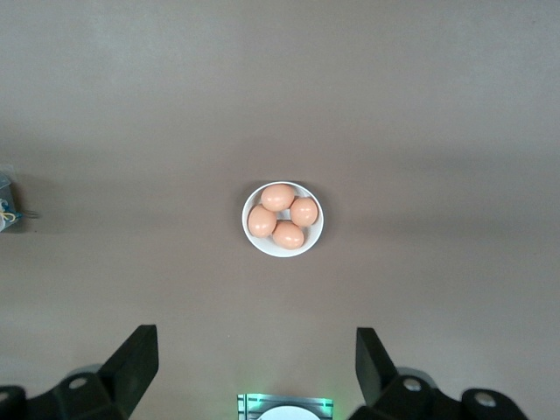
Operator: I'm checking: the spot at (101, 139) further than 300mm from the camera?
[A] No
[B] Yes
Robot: [B] Yes
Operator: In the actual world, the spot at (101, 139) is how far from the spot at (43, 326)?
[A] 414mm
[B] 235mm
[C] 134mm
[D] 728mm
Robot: [A] 414mm
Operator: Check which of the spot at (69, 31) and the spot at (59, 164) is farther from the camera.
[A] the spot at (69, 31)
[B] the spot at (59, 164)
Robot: [B] the spot at (59, 164)
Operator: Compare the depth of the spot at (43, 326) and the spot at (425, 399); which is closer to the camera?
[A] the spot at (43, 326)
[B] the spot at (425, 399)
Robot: [B] the spot at (425, 399)
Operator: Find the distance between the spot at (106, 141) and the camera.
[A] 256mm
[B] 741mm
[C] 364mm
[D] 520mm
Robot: [D] 520mm
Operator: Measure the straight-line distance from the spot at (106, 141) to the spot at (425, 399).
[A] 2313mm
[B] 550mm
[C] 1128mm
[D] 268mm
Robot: [B] 550mm
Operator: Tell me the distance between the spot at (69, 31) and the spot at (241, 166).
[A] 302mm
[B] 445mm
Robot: [A] 302mm
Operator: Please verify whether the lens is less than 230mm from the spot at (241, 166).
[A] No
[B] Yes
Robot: [A] No
